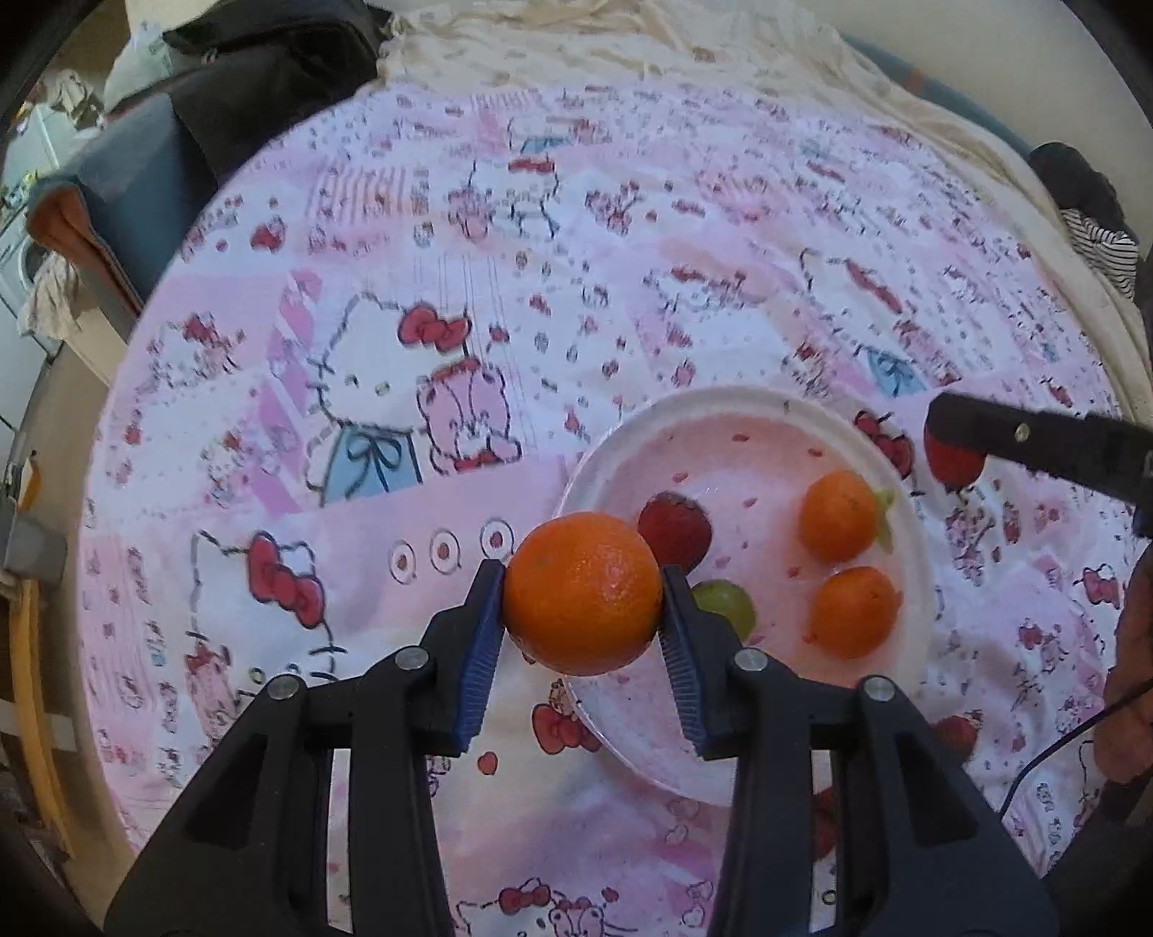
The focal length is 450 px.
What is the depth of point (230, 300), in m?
0.202
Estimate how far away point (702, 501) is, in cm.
21.2
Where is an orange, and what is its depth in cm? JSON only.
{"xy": [582, 592], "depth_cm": 9.5}
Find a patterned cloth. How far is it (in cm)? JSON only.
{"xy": [505, 289], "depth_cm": 25.0}
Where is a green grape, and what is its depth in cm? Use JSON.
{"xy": [728, 602], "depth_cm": 16.6}
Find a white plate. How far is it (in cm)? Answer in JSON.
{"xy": [750, 411], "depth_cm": 21.7}
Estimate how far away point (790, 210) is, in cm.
31.4
